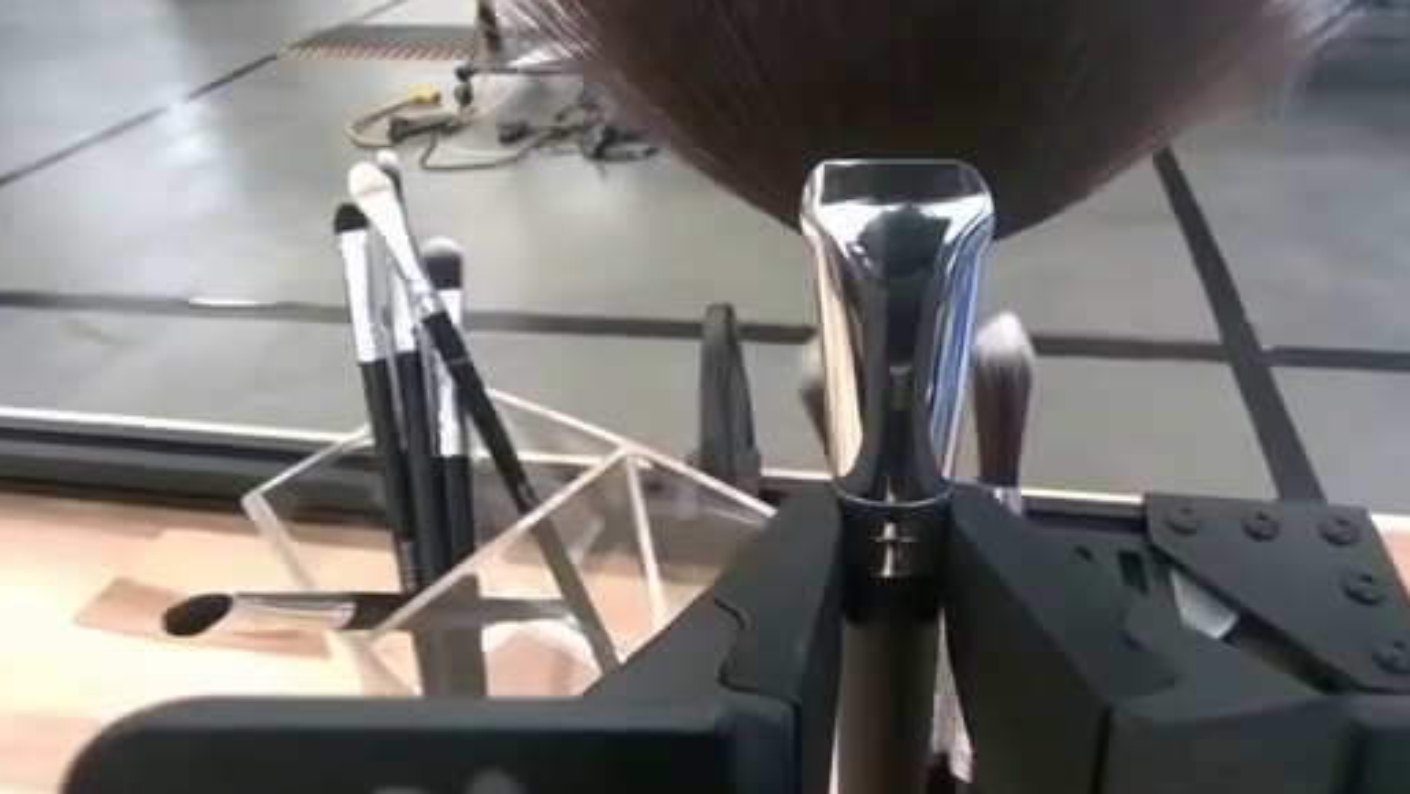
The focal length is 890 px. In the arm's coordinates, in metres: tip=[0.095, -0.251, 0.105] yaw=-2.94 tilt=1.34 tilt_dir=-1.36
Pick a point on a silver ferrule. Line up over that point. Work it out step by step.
Silver ferrule: at (891, 316)
Where the gripper would land: (890, 511)
Gap right in the picture ≈ -0.002 m
Gap up in the picture ≈ -0.004 m
Picture right, in the arm's axes = (cos(yaw), sin(yaw)) = (cos(-2.94), sin(-2.94)) = (-0.980, -0.200)
Picture up, in the arm's axes = (-sin(yaw), cos(yaw)) = (0.200, -0.980)
Move = gap right × picture right + gap up × picture up = -0.002 × (-0.980, -0.200) + (-0.004) × (0.200, -0.980) = (0.001, 0.004) m
Goal = tip + move = (0.095, -0.251) + (0.001, 0.004) = (0.096, -0.247) m
Length of the move = √(0.001² + 0.004²) = 0.004 m
Lined up already (within 0.02 m)? 0.004 < 0.02, so yes
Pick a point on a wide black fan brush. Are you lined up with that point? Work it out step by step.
Wide black fan brush: at (891, 28)
Where the gripper would land: (890, 511)
Gap right in the picture ≈ -0.002 m
Gap up in the picture ≈ 0.013 m
Picture right, in the arm's axes = (cos(yaw), sin(yaw)) = (cos(-2.94), sin(-2.94)) = (-0.980, -0.200)
Picture up, in the arm's axes = (-sin(yaw), cos(yaw)) = (0.200, -0.980)
Move = gap right × picture right + gap up × picture up = -0.002 × (-0.980, -0.200) + 0.013 × (0.200, -0.980) = (0.005, -0.012) m
Goal = tip + move = (0.095, -0.251) + (0.005, -0.012) = (0.100, -0.263) m
Length of the move = √(0.005² + (-0.012)²) = 0.013 m
Lined up (within 0.02 m)? 0.013 < 0.02, so yes
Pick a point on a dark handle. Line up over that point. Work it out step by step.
Dark handle: at (885, 644)
Where the gripper would land: (890, 511)
Gap right in the picture ≈ -0.001 m
Gap up in the picture ≈ -0.017 m
Picture right, in the arm's axes = (cos(yaw), sin(yaw)) = (cos(-2.94), sin(-2.94)) = (-0.980, -0.200)
Picture up, in the arm's axes = (-sin(yaw), cos(yaw)) = (0.200, -0.980)
Move = gap right × picture right + gap up × picture up = -0.001 × (-0.980, -0.200) + (-0.017) × (0.200, -0.980) = (-0.002, 0.017) m
Goal = tip + move = (0.095, -0.251) + (-0.002, 0.017) = (0.093, -0.234) m
Length of the move = √((-0.002)² + 0.017²) = 0.017 m
Lined up already (within 0.02 m)? 0.017 < 0.02, so yes
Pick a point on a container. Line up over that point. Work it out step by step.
Container: at (587, 535)
Where the gripper would land: (890, 511)
Gap right in the picture ≈ -0.057 m
Gap up in the picture ≈ 0.055 m, ignoring height (the point only appears below the landing spot because of the viewpoint)
Picture right, in the arm's axes = (cos(yaw), sin(yaw)) = (cos(-2.94), sin(-2.94)) = (-0.980, -0.200)
Picture up, in the arm's axes = (-sin(yaw), cos(yaw)) = (0.200, -0.980)
Move = gap right × picture right + gap up × picture up = -0.057 × (-0.980, -0.200) + 0.055 × (0.200, -0.980) = (0.067, -0.042) m
Goal = tip + move = (0.095, -0.251) + (0.067, -0.042) = (0.162, -0.293) m
Length of the move = √(0.067² + (-0.042)²) = 0.079 m
Lined up already (within 0.02 m)? 0.079 ≥ 0.02, so no
